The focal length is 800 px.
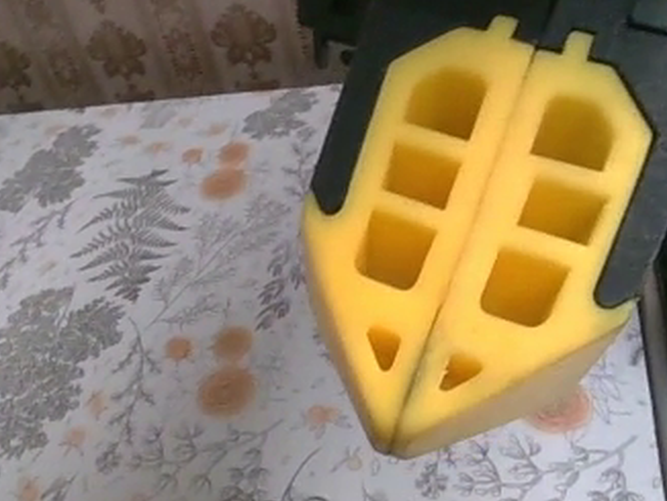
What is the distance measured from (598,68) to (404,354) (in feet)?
0.166

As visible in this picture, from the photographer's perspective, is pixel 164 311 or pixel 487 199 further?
pixel 164 311

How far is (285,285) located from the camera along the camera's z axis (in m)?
0.579

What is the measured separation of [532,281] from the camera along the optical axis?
0.403 ft

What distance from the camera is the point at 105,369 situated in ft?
1.800

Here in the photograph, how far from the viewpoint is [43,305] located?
60.5 cm

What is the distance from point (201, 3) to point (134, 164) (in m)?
0.182

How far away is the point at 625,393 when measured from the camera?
18.67 inches

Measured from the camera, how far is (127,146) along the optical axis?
0.741m

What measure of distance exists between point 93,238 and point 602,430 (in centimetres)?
41.7

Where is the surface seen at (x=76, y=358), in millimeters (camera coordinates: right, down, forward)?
(-187, 79, 559)

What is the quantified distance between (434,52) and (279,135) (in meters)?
0.593

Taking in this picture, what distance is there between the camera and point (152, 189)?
687 millimetres

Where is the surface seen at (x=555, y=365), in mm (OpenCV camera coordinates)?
(32, 17, 118)

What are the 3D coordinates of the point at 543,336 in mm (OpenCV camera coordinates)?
(30, 12, 117)

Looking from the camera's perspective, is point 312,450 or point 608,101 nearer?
point 608,101

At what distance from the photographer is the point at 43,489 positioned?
48.4 centimetres

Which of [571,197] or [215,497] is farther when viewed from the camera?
[215,497]

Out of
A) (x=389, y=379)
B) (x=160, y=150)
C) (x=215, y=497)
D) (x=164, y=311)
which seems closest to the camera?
(x=389, y=379)

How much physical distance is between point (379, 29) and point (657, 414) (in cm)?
39.9

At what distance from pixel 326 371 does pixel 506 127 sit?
0.407 meters

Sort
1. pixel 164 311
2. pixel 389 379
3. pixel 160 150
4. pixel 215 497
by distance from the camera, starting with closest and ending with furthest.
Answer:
pixel 389 379 → pixel 215 497 → pixel 164 311 → pixel 160 150

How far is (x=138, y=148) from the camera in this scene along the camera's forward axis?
2.412 feet
